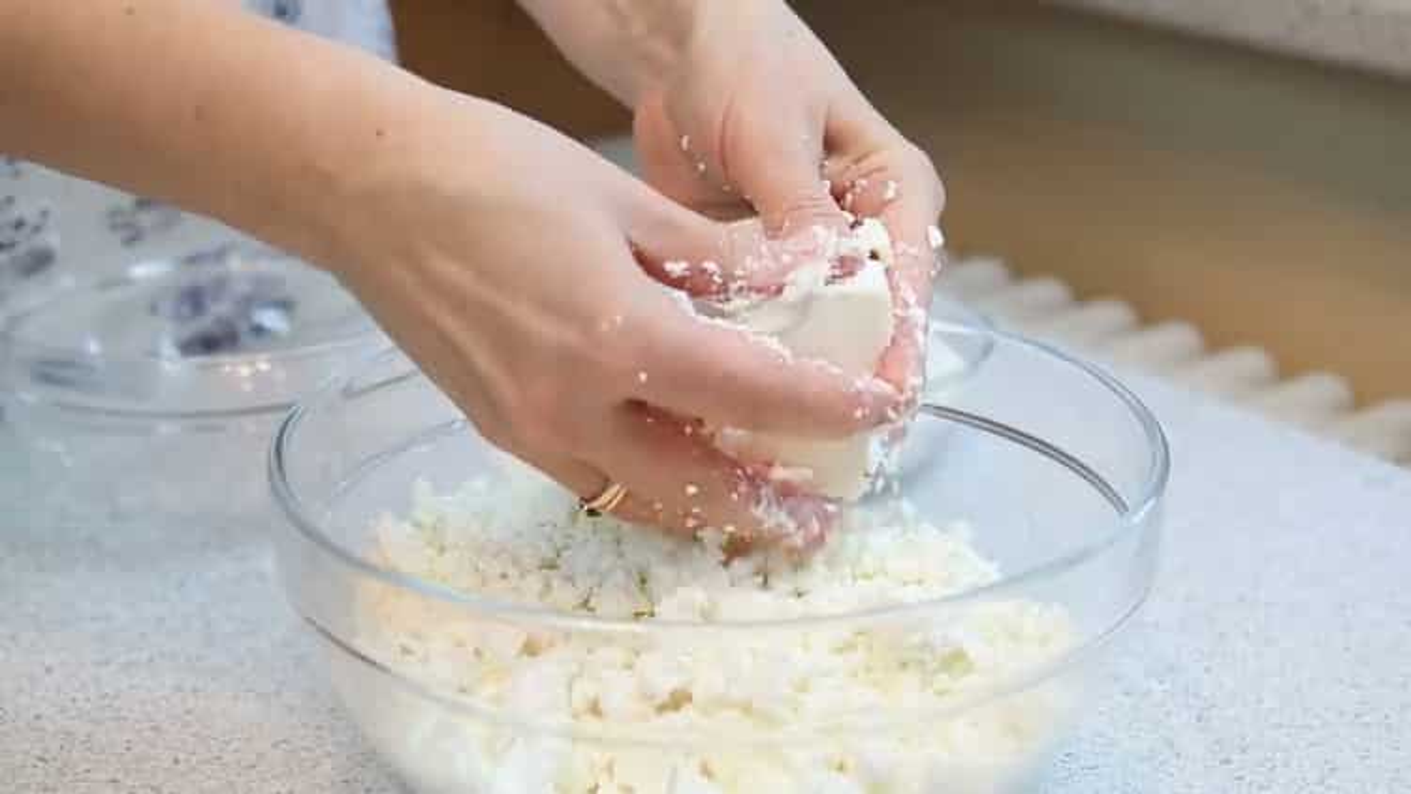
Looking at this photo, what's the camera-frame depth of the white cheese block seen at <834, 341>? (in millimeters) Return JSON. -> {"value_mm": 736}
